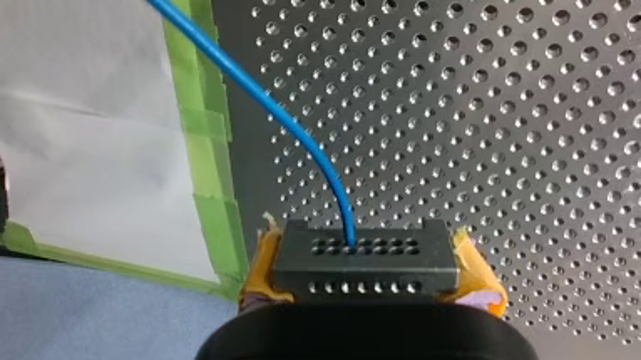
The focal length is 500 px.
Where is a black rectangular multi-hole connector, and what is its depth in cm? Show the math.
Location: (397, 267)
Edges: (275, 262), (454, 259)
Size in pixels = √((454 − 275)² + (262 − 259)²) = 179 px
Actual size ≈ 4.4 cm
Distance = focal length × actual size / size in pixels = 500 × 4.4 / 179 = 12.3 cm
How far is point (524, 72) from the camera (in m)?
0.315
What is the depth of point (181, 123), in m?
0.415
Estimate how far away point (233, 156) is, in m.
0.422
